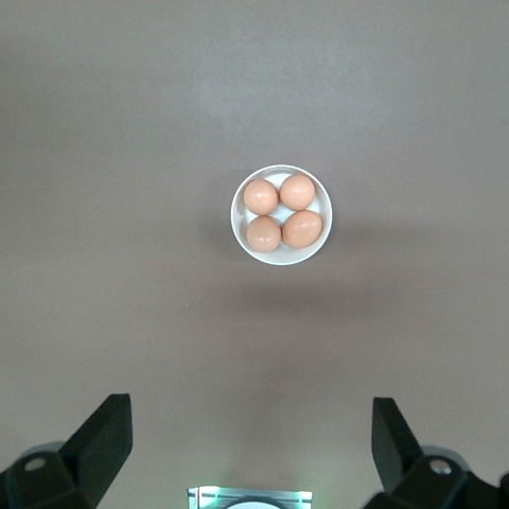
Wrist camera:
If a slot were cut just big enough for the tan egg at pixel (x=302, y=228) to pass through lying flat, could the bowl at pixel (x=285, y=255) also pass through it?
no
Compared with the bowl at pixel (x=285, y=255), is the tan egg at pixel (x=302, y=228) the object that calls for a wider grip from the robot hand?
no
